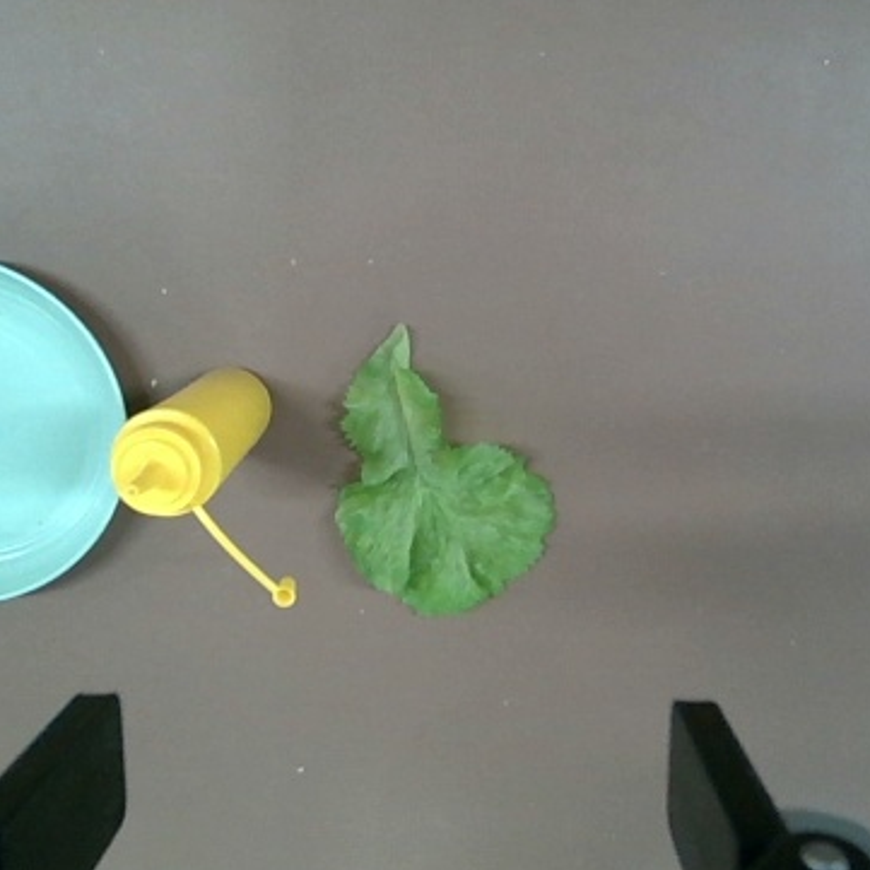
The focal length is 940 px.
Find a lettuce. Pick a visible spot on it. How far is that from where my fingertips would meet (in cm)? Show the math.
Where the fingertips would meet: at (404, 721), depth ≈ 16.4 cm
Lettuce: at (439, 500), depth ≈ 53.7 cm
Forward = object depth − fingertip depth = 53.7 − 16.4 = 37.3 cm
Right of the fingertips ≈ -0.4 cm
Down from the fingertips ≈ 0.8 cm
Total distance = √(forward² + right² + down²) = √(37.3² + (-0.4)² + 0.8²) = 37.3 cm
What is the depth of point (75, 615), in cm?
55.3
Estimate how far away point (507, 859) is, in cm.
59.2
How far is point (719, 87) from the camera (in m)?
0.513
